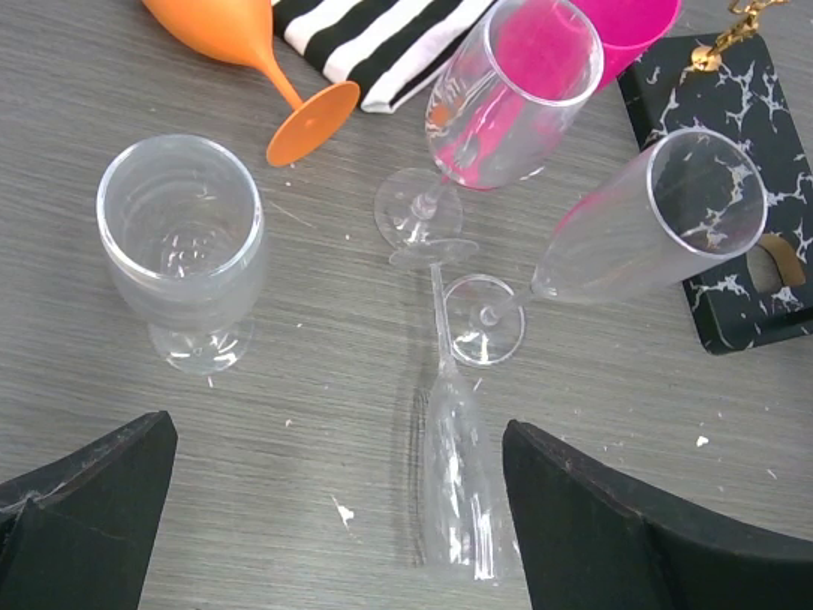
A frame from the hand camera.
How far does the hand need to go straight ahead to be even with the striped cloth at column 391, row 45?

roughly 371 millimeters

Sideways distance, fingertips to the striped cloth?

right: 34 millimeters

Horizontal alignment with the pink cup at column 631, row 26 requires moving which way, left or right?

right

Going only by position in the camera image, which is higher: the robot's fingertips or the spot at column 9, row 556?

the robot's fingertips

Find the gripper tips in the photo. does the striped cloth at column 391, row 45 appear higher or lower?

higher

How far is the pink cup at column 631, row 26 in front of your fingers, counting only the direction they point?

roughly 256 millimeters

